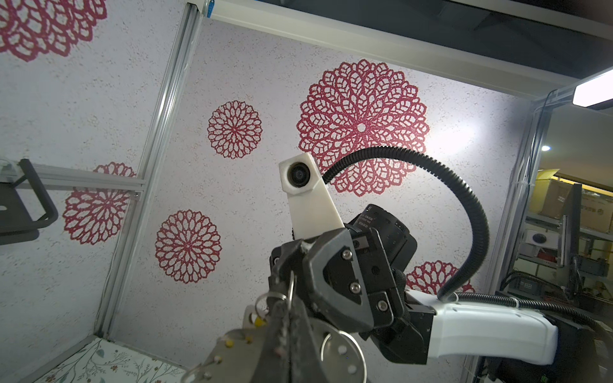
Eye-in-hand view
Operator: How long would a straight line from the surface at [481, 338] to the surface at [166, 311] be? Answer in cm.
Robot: 73.8 cm
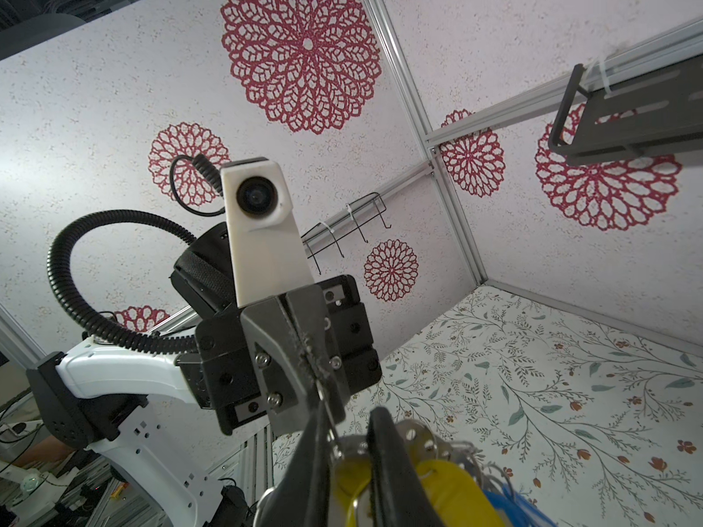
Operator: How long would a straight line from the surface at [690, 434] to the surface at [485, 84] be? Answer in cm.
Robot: 58.6 cm
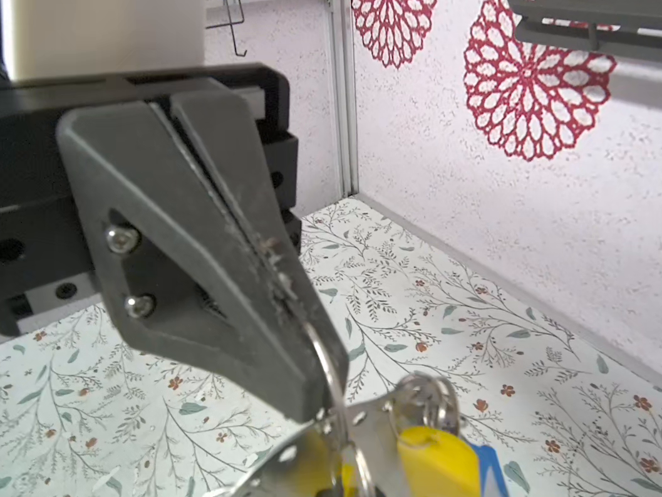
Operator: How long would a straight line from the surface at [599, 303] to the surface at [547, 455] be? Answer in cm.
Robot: 23.4 cm
